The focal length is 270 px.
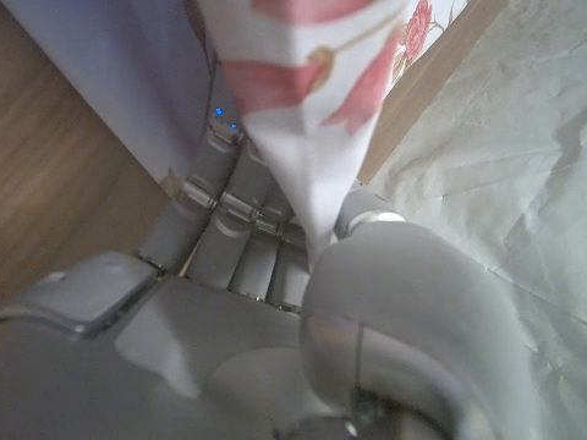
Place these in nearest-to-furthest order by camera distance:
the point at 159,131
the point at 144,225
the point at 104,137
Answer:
the point at 104,137 < the point at 159,131 < the point at 144,225

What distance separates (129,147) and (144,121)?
1.5cm

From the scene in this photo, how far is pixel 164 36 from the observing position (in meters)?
0.119

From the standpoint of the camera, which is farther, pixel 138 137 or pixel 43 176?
pixel 138 137

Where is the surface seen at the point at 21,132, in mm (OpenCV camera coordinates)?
(-103, -31, 92)

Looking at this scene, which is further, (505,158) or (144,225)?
(505,158)

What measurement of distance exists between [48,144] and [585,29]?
0.883 metres

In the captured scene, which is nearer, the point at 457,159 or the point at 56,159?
the point at 56,159

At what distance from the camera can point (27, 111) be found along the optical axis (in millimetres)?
91

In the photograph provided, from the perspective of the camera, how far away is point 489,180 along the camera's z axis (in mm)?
539

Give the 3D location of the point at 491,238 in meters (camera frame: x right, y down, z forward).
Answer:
(0.331, 0.031, 0.508)

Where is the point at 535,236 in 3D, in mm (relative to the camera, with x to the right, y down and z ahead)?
(380, 26, 486)

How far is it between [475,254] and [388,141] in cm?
24.0

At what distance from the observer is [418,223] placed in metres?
0.550

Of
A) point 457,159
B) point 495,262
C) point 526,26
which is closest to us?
point 495,262

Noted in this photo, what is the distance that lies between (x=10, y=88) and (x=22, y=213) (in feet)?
0.159

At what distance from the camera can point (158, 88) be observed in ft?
0.420

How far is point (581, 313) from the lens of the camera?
1.441 feet

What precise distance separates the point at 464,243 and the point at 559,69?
14.38 inches

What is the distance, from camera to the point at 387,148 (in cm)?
57.8

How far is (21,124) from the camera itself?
91 mm

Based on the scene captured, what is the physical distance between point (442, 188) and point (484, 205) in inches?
2.81

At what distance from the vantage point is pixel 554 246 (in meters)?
0.473
